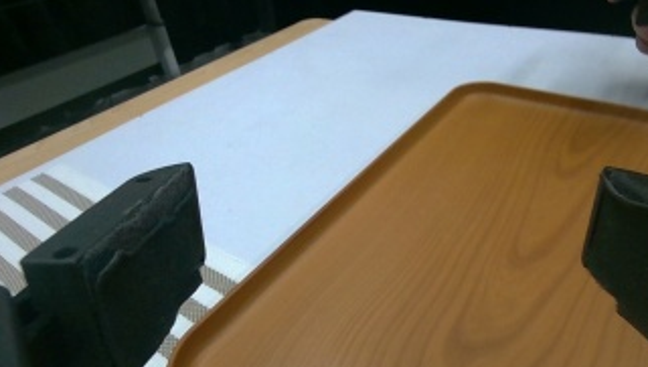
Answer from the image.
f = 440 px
**Question:** Estimate depth: the spot at pixel column 432, row 284.
Options: 0.448 meters | 0.244 meters
**Answer:** 0.244 meters

**Question:** Depth of the spot at pixel column 148, row 341 from the viewer?
Options: 0.043 meters | 0.075 meters
**Answer:** 0.075 meters

**Question:** Depth to the spot at pixel column 256, row 309, please.
Options: 0.054 meters | 0.025 meters | 0.246 meters | 0.115 meters
**Answer:** 0.246 meters

**Question:** Give an estimate of the distance between the spot at pixel column 148, row 341 and the spot at pixel column 432, row 284.
Options: 0.195 meters | 0.303 meters
**Answer:** 0.195 meters

**Question:** What is the distance between the spot at pixel column 201, row 108 and the spot at pixel column 173, row 17, measured point to point?
Options: 1.275 meters | 1.917 meters
**Answer:** 1.917 meters

**Question:** camera to the spot at pixel column 201, row 108 longer than camera to the spot at pixel column 175, row 1?
Options: No | Yes
**Answer:** No

**Question:** In this picture, how far from the camera is the spot at pixel column 173, row 17?
Options: 2.173 meters | 1.442 meters
**Answer:** 2.173 meters

**Question:** Find the real distance, not the image one, between the spot at pixel column 393, row 175 and the spot at pixel column 256, row 309.
Options: 0.082 meters | 0.148 meters
**Answer:** 0.148 meters

